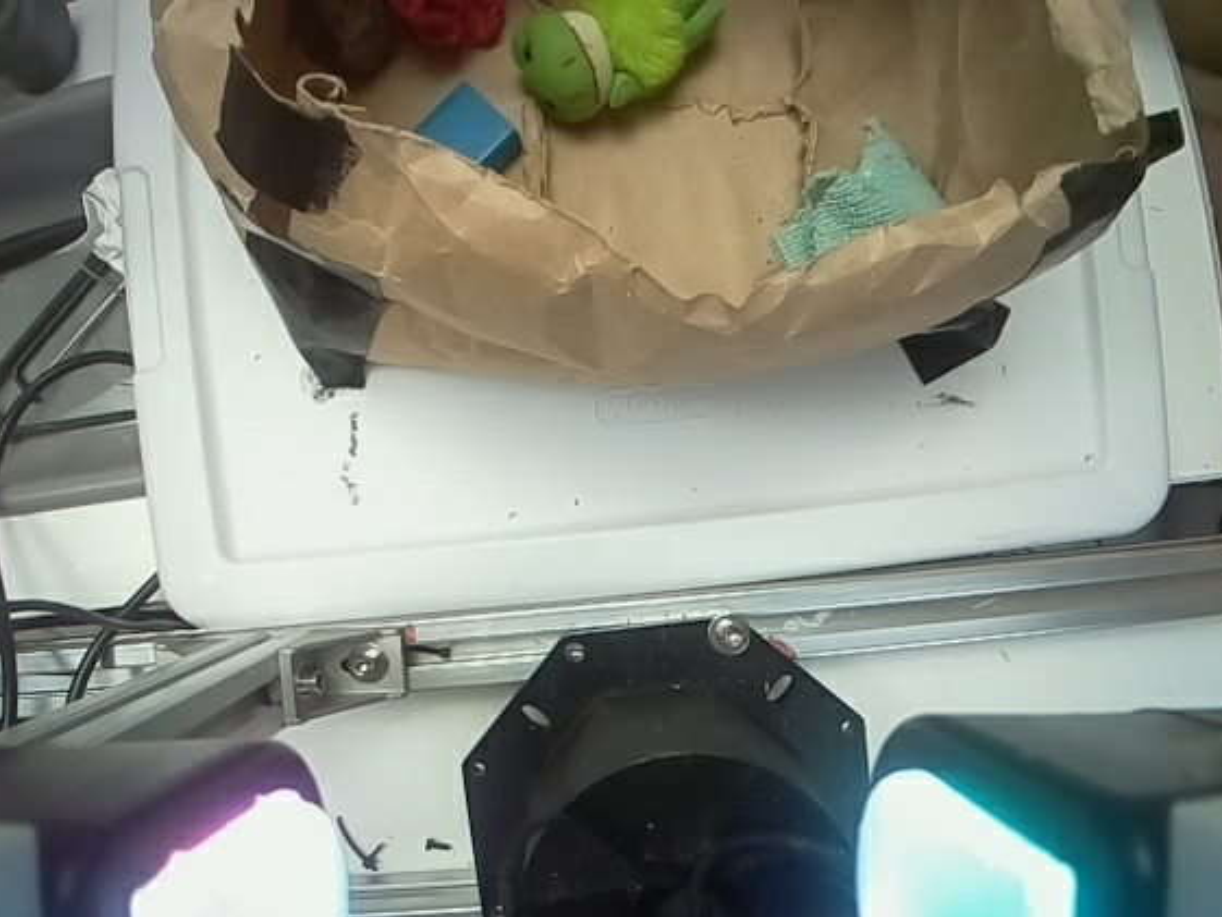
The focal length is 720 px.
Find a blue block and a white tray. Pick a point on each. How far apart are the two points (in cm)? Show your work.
Blue block: pixel (467, 125), depth ~ 26.8 cm
White tray: pixel (423, 491), depth ~ 30.9 cm
Gap in the image plane ~ 13.9 cm
Depth gap = 30.9 - 26.8 = 4.1 cm
Total distance = sqrt(gap in the image plane**2 + depth gap**2) = sqrt(13.9**2 + 4.1**2) = 14.5 cm
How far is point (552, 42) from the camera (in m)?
0.25
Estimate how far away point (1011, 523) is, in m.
0.29
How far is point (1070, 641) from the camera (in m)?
0.30
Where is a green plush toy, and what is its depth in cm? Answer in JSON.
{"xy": [613, 53], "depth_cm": 25.2}
